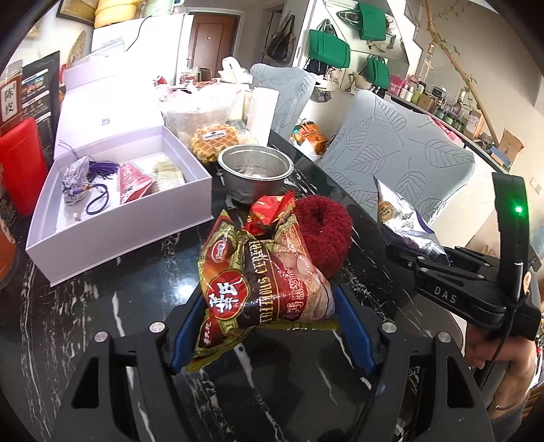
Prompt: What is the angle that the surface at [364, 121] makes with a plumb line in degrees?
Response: 20

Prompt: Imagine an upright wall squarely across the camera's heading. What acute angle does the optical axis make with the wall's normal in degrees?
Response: 41

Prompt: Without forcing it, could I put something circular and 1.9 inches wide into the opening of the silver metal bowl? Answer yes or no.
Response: yes

